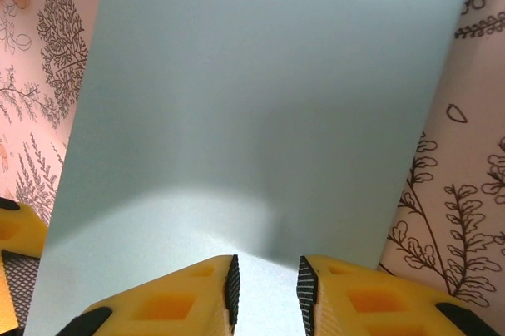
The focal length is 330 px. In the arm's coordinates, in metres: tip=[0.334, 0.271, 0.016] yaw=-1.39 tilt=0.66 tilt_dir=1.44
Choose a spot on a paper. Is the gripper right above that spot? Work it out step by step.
Paper: at (266, 96)
Going straight down, the gripper lands at: (274, 267)
Offset right in the image ≈ -0.001 m
Offset up in the image ≈ 0.050 m
Image right, in the arm's axes = (cos(yaw), sin(yaw)) = (cos(-1.39), sin(-1.39)) = (0.180, -0.984)
Image up, in the arm's axes = (-sin(yaw), cos(yaw)) = (0.984, 0.180)
Move = offset right × image right + offset up × image up = -0.001 × (0.180, -0.984) + 0.050 × (0.984, 0.180) = (0.049, 0.010) m
Target = tip + move = (0.334, 0.271) + (0.049, 0.010) = (0.383, 0.281) m
Distance to move = √(0.049² + 0.010²) = 0.050 m
Lined up (within 0.02 m)? 0.050 ≥ 0.02, so no
